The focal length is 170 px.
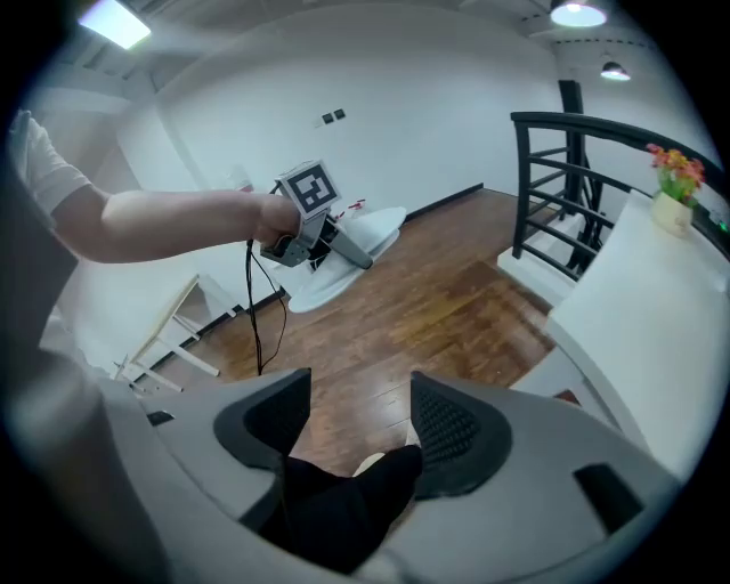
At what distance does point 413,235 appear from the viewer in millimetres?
1896

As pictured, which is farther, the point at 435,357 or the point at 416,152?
the point at 416,152

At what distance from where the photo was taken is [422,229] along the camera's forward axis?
1.916 m

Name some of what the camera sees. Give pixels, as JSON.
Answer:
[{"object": "black slipper", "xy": [332, 514]}]

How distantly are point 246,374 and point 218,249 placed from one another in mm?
1309

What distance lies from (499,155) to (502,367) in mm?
3028

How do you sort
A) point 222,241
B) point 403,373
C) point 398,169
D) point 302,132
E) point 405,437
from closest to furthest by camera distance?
point 222,241 → point 405,437 → point 403,373 → point 302,132 → point 398,169

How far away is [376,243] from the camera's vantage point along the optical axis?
0.971ft

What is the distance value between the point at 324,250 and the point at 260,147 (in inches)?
72.89

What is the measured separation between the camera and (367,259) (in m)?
0.274

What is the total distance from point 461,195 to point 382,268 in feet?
6.055

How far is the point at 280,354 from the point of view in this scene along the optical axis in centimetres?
131.1

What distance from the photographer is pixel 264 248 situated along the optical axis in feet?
0.805

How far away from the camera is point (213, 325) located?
206.7 centimetres

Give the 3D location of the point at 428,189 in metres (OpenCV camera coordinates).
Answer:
(0.841, -1.309, 2.040)

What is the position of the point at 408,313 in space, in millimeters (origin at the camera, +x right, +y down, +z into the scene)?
(309, 175, 1186)

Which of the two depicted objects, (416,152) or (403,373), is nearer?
(403,373)

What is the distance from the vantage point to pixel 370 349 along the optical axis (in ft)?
3.568
